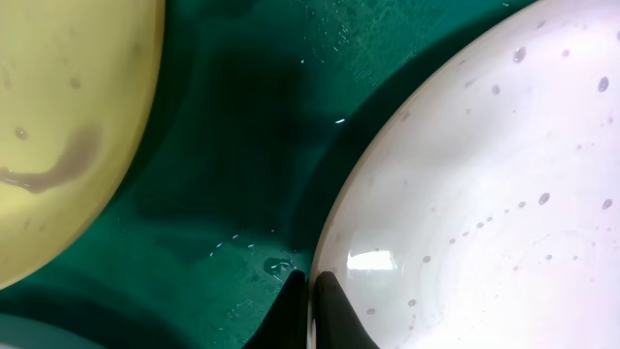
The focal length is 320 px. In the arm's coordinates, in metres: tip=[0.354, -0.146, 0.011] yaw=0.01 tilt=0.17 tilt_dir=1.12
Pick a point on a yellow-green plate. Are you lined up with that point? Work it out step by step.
Yellow-green plate: at (58, 127)
Going straight down, the gripper lands at: (305, 260)
Gap right in the image: about -0.068 m
Gap up in the image: about 0.047 m
Image right, in the arm's axes = (cos(yaw), sin(yaw)) = (cos(0.01), sin(0.01)) = (1.000, 0.010)
Image up, in the arm's axes = (-sin(yaw), cos(yaw)) = (-0.010, 1.000)
Move = gap right * image right + gap up * image up = -0.068 * (1.000, 0.010) + 0.047 * (-0.010, 1.000) = (-0.068, 0.046) m
New position = tip + move = (0.354, -0.146) + (-0.068, 0.046) = (0.286, -0.100) m
Distance to move = sqrt((-0.068)^2 + 0.046^2) = 0.082 m
Lined up (within 0.02 m)? 0.082 >= 0.02, so no
